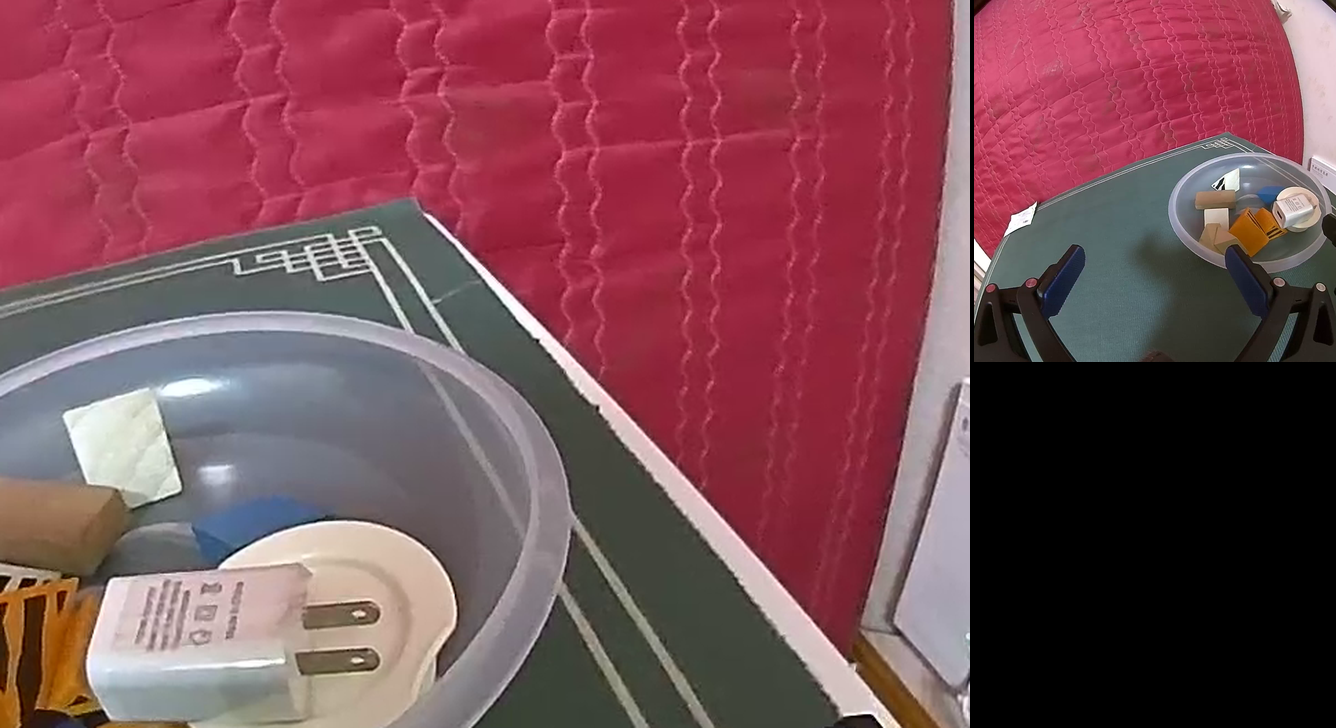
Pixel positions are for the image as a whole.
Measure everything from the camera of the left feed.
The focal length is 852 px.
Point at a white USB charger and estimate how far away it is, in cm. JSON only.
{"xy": [200, 647], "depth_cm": 15.5}
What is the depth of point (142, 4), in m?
0.414
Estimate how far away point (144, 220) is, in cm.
47.8
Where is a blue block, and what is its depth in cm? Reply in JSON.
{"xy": [241, 525], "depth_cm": 22.1}
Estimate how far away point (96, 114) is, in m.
0.440
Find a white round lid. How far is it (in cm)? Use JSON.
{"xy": [388, 636], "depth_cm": 18.0}
